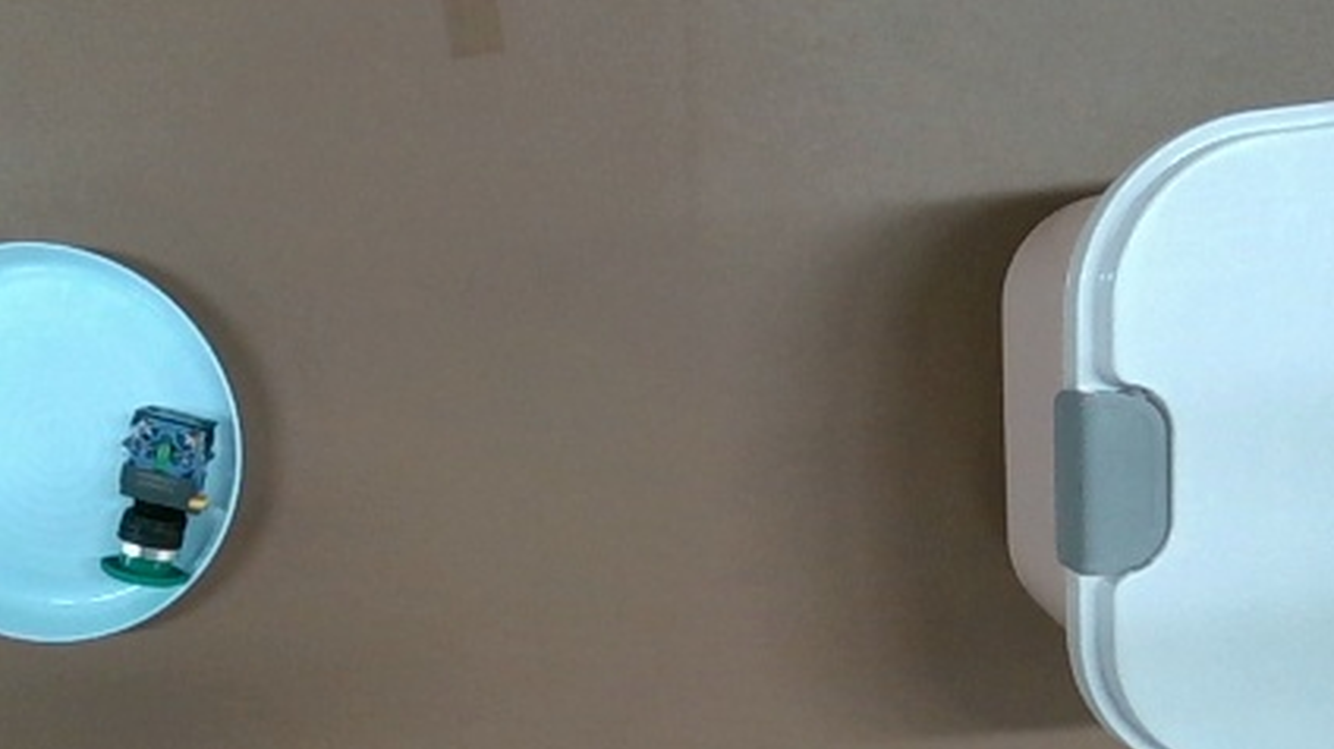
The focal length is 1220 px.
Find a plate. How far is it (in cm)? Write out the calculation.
Pixel: (1, 376)
Endpoints: (39, 243), (39, 640)
Apparent size = 640 - 243 = 397 px
True size: about 18.5 cm
Depth = focal length * true size / apparent size = 1220 * 18.5 / 397 = 56.9 cm
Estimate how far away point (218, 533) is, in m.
0.559
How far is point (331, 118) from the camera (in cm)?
54.8
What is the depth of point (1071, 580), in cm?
43.5
